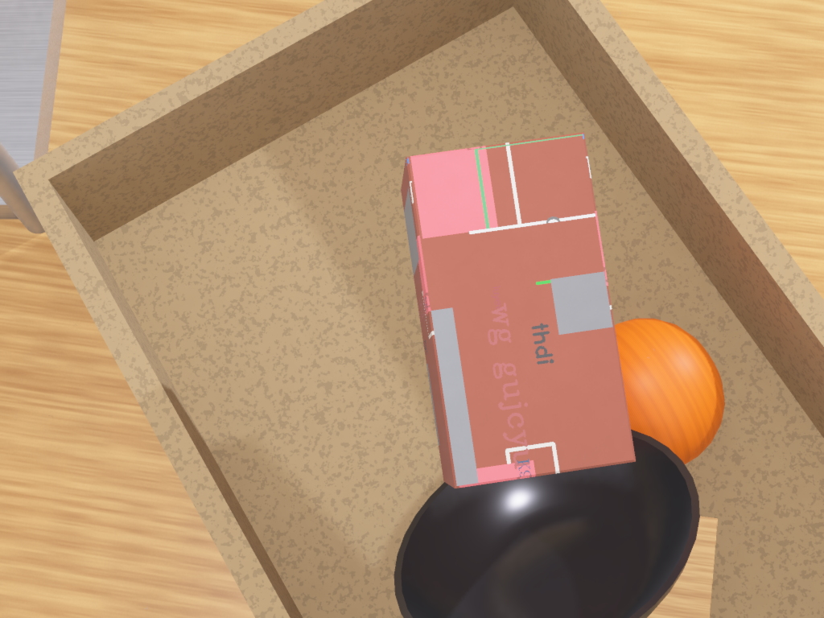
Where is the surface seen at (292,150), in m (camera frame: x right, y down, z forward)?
(-0.058, -0.077, 0.721)

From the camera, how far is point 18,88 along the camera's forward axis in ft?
2.385

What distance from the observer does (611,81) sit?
0.660 m

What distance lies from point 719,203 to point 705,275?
2.84 inches

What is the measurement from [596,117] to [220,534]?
27.3 centimetres

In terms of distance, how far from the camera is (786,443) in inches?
25.77

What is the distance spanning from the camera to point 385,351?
68.3cm

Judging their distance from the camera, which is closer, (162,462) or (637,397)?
(637,397)

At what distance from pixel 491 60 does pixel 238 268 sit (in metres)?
0.161

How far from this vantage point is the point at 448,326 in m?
0.536

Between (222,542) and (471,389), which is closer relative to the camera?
(471,389)

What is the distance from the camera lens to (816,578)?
634 millimetres

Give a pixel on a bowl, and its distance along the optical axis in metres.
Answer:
(553, 542), 0.604 metres

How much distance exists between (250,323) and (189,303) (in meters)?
0.031

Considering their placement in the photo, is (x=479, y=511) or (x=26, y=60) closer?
(x=479, y=511)

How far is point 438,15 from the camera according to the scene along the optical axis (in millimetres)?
706

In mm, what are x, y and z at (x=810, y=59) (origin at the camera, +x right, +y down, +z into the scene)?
(193, -121, 719)

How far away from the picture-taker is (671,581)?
1.742 ft
